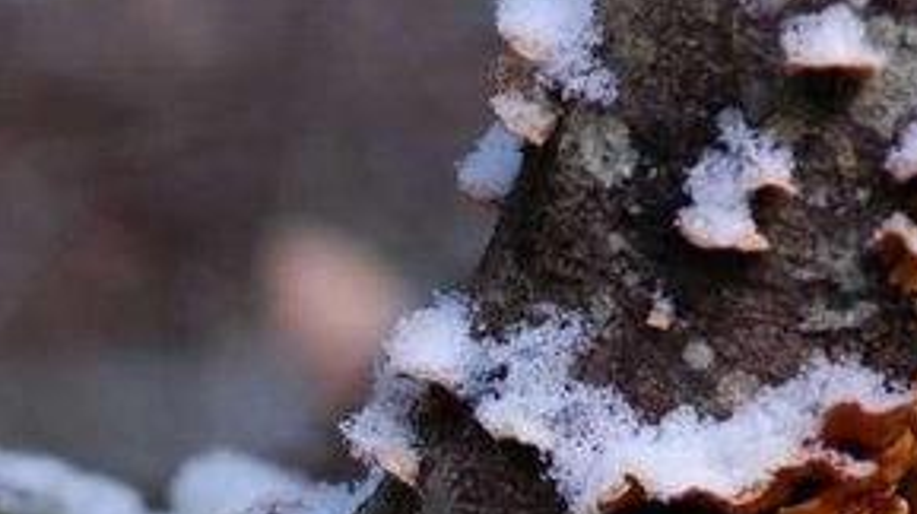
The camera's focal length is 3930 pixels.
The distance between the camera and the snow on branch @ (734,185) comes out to 55.3 centimetres.
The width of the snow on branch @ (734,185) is 1.8 centimetres.
